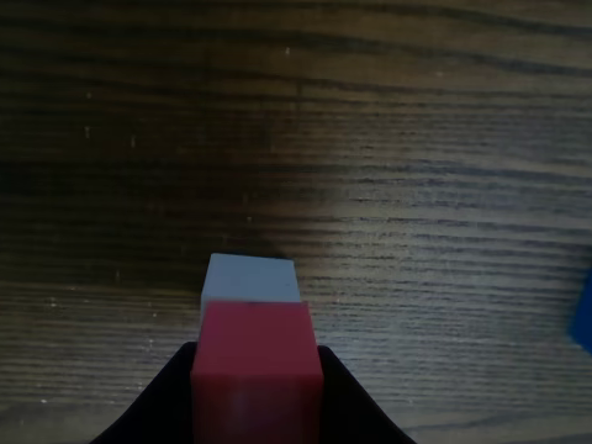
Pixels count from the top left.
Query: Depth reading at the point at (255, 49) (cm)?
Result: about 10.6 cm
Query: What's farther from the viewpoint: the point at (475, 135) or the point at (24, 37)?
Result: the point at (475, 135)
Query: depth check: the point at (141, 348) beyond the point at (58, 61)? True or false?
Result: true
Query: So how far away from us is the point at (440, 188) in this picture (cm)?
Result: about 12.4 cm
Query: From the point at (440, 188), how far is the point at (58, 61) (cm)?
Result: about 11.4 cm
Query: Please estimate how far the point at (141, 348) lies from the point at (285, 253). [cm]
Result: about 6.0 cm
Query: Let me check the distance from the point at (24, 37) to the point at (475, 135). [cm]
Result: about 12.7 cm
